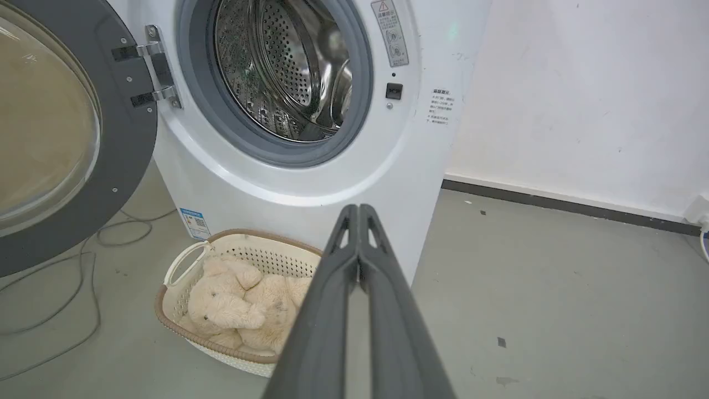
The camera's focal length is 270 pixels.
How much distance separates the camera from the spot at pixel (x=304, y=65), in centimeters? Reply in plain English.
As far as I can tell, the spot at pixel (x=304, y=65) is 78.6 cm from the camera.

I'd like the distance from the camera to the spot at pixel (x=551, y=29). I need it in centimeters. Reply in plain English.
In this image, the depth of the spot at pixel (x=551, y=29) is roughly 67.3 cm.

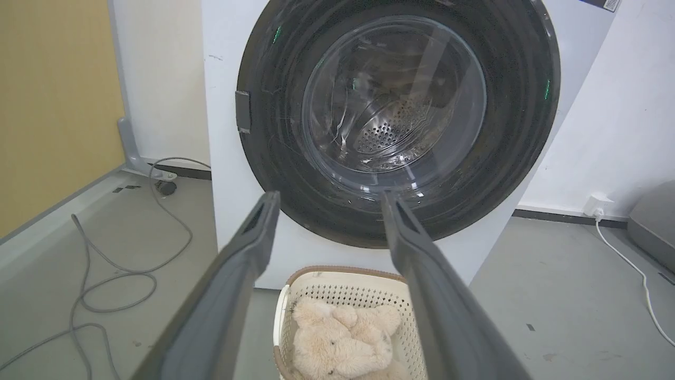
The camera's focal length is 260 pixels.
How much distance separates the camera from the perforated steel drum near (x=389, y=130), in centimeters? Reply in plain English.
As far as I can tell, the perforated steel drum near (x=389, y=130) is 50.2 cm from the camera.

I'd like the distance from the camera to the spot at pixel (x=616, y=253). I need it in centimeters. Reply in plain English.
In this image, the depth of the spot at pixel (x=616, y=253) is roughly 103.6 cm.

